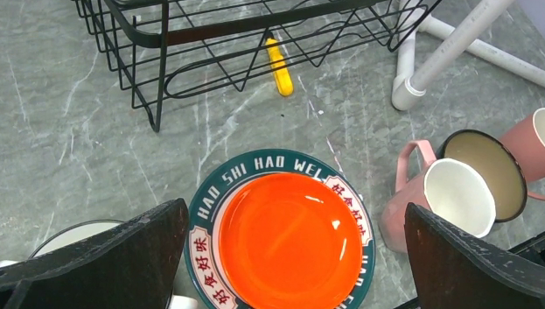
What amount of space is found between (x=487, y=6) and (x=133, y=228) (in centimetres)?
40.8

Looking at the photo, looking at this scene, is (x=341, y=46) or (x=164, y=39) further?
(x=341, y=46)

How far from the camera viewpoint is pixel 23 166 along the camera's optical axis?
0.378 metres

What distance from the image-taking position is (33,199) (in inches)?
14.42

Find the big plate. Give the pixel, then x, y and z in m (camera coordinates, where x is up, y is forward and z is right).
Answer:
(202, 242), at (-0.085, 0.368, -0.066)

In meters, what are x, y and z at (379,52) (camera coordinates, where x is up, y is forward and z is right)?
(0.159, 0.583, 0.168)

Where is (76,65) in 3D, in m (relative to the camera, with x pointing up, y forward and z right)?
(0.098, 0.442, -0.215)

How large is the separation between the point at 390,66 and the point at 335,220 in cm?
28.7

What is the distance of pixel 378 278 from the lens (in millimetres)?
408

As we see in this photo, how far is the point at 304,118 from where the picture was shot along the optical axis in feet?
1.595

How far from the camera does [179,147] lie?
0.425 metres

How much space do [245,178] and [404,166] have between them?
7.13 inches

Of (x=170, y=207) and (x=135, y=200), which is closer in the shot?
(x=170, y=207)

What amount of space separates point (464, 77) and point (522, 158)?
0.671ft

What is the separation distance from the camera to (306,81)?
1.693 feet

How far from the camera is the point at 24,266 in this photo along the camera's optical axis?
0.087 m

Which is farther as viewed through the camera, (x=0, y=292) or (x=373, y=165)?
(x=373, y=165)

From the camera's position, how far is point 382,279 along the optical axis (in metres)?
0.409
